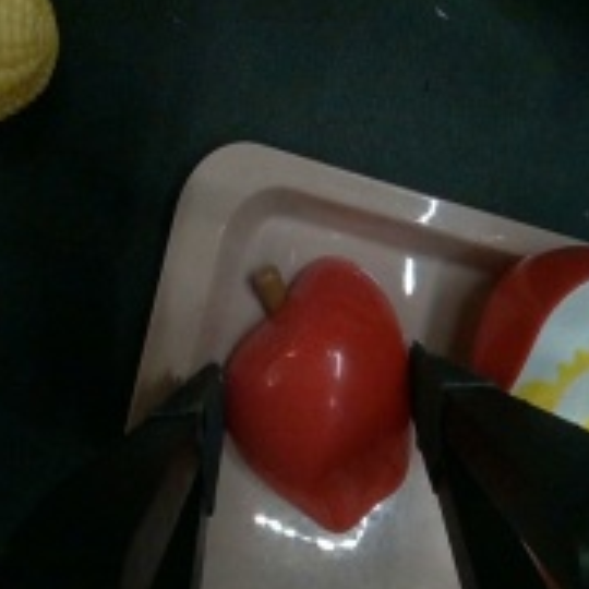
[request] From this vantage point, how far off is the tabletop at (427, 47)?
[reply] 12.9 cm
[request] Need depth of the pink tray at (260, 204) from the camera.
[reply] 12.5 cm
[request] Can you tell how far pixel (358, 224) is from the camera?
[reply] 12.7 cm
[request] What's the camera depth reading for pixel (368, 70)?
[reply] 12.8 cm
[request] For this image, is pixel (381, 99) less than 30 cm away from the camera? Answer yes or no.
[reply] yes
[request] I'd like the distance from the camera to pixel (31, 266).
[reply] 12.5 cm
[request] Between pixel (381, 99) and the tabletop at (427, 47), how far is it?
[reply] 1.5 cm
